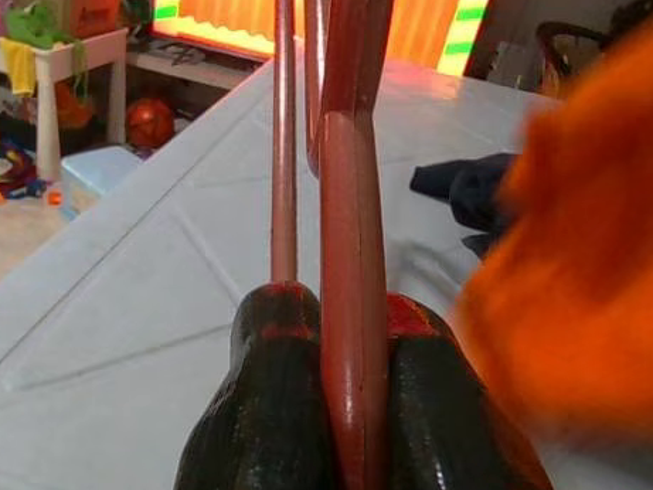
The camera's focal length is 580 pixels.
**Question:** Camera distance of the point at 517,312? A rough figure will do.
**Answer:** 225 millimeters

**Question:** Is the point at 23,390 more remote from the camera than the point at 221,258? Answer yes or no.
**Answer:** no

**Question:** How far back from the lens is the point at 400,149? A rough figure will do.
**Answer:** 492 millimeters

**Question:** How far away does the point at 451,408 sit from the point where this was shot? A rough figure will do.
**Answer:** 61 millimeters

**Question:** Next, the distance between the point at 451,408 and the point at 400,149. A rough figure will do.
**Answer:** 445 millimeters

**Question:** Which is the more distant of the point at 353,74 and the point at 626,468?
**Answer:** the point at 626,468

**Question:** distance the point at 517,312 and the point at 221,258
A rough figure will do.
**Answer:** 139 millimeters

